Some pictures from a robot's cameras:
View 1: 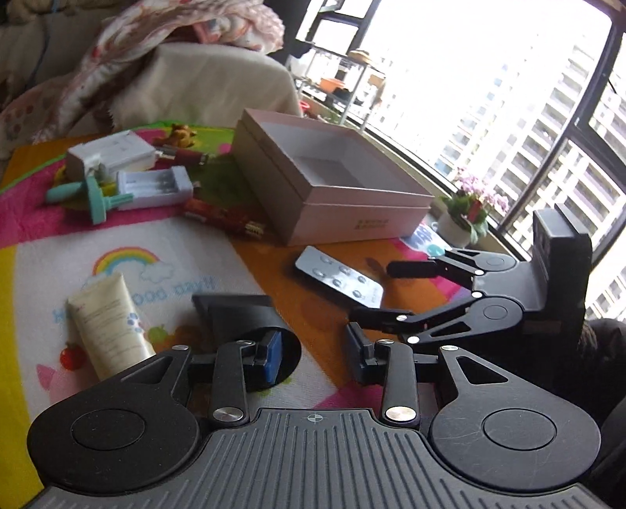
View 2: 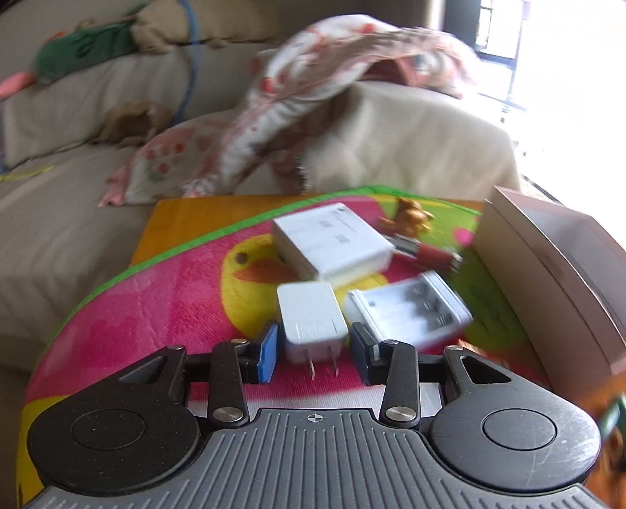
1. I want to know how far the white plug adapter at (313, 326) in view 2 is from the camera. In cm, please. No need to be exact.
14 cm
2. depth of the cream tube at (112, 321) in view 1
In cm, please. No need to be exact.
14 cm
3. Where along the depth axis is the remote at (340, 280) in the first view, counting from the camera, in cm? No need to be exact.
26 cm
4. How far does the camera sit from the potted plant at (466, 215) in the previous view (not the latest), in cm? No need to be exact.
162 cm
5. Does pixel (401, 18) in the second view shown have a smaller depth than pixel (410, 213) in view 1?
no
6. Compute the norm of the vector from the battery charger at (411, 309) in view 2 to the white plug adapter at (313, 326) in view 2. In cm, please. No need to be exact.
8 cm
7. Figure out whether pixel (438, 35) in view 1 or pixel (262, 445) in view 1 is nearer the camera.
pixel (262, 445) in view 1
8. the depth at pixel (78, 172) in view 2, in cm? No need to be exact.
48 cm
